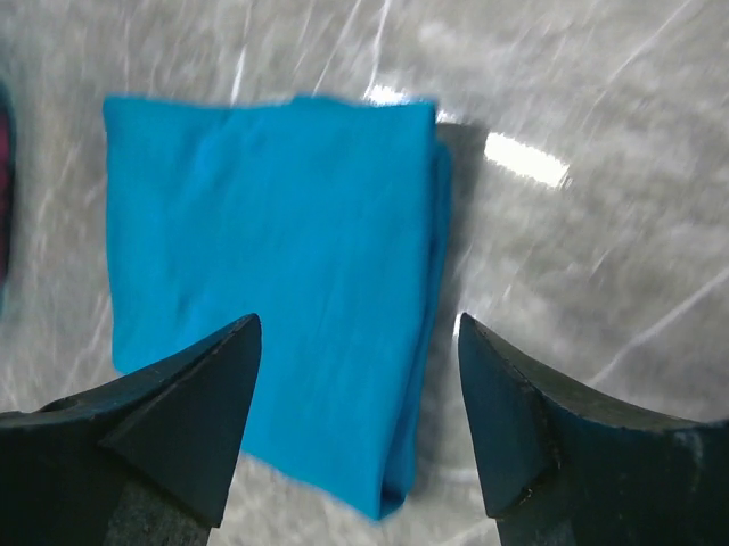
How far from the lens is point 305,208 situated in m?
0.23

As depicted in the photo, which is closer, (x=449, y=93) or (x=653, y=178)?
(x=653, y=178)

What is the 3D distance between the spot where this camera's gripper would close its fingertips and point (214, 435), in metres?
0.06

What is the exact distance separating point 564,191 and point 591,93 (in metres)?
0.04

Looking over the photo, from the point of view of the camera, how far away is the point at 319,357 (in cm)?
23.1

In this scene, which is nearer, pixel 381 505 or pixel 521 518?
pixel 521 518

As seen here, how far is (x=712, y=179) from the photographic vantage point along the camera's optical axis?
0.507ft

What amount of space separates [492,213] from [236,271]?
0.15m

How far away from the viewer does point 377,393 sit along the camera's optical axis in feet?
0.70

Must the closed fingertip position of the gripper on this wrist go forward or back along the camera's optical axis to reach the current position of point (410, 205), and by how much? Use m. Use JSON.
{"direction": "forward", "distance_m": 0.039}

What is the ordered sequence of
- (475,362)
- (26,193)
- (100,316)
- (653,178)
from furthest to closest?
(26,193) > (100,316) > (653,178) > (475,362)

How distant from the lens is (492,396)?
0.10m

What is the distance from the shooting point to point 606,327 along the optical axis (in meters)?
0.18

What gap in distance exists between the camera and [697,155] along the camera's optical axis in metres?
0.16

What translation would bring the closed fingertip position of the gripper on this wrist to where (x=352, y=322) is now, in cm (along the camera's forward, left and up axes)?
(7.0, 0.5, -0.7)

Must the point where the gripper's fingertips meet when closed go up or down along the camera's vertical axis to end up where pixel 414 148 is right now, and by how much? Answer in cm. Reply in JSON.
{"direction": "up", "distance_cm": 6.8}

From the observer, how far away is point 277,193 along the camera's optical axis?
0.23 meters

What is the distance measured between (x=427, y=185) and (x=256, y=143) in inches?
4.22

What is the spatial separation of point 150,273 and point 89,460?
259mm

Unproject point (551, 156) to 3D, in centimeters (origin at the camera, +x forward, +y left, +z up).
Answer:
(18.2, -7.3, 4.7)

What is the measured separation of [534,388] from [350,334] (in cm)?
14.2

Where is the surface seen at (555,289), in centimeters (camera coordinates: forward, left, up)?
(18.8, -7.6, -0.8)

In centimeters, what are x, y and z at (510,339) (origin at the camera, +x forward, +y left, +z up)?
(20.1, -6.1, -3.1)

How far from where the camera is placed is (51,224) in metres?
0.43

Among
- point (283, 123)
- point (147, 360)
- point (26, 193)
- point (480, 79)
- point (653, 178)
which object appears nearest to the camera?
point (653, 178)

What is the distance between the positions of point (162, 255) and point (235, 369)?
198 mm
